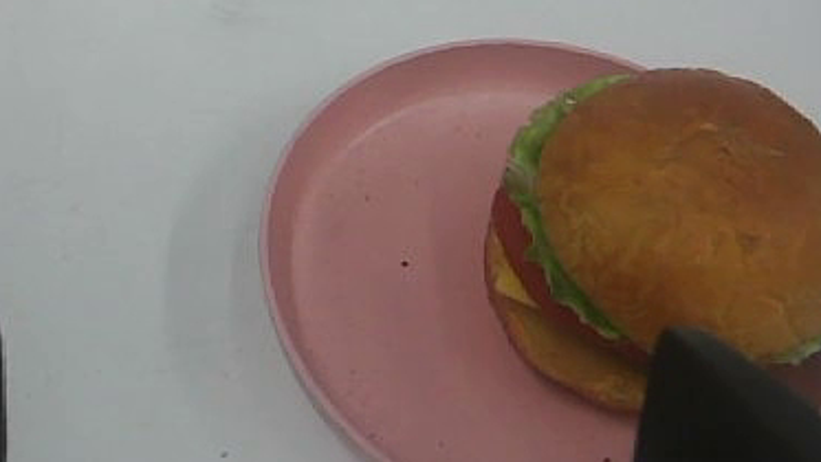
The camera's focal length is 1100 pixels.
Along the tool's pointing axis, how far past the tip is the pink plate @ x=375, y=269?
Approx. 263 millimeters.

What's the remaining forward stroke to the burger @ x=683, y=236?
186 millimeters ahead.

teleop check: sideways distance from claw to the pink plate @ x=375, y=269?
Something like 22 millimeters to the right.

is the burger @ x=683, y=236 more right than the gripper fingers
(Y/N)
Y

